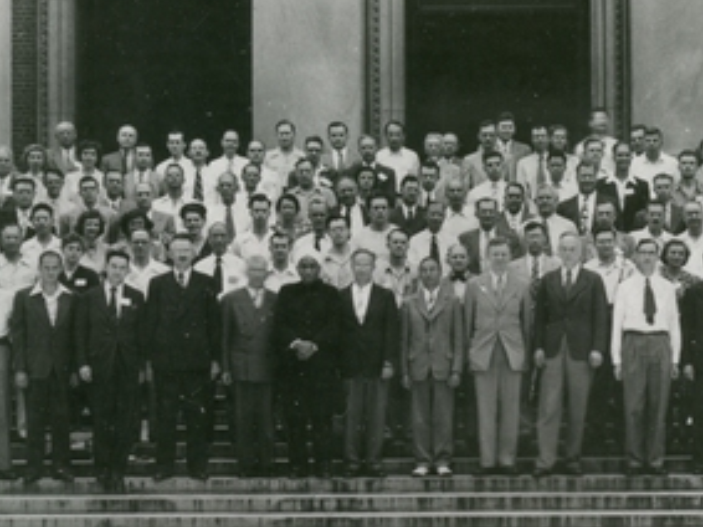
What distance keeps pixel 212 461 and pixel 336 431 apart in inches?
39.7

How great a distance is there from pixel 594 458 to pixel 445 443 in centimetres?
116

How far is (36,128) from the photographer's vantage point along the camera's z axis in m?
25.3

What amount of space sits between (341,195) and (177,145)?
1811mm

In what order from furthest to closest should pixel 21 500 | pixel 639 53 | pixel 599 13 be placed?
pixel 599 13 → pixel 639 53 → pixel 21 500

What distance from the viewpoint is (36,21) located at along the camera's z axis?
83.6ft

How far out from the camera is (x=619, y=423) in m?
16.4

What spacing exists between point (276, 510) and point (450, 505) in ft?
4.10

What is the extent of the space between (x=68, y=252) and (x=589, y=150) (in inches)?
179

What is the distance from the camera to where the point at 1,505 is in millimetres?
15348

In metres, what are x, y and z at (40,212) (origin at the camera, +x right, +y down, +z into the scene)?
(-2.48, -0.41, 16.86)

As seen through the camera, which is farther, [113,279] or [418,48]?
[418,48]

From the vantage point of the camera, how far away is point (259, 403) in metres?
16.0

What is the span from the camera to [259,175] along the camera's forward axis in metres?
17.9

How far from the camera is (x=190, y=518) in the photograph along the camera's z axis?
48.9 ft

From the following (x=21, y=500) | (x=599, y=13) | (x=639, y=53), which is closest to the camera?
(x=21, y=500)

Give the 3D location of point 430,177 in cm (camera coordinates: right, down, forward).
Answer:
(67, -72, 1756)

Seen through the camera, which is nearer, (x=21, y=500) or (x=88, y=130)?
(x=21, y=500)

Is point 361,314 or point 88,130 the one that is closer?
point 361,314

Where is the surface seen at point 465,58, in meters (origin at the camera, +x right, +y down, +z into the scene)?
(1.40, -2.51, 25.54)

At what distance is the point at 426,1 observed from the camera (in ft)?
84.1

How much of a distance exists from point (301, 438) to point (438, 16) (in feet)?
35.5

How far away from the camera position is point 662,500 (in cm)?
1503
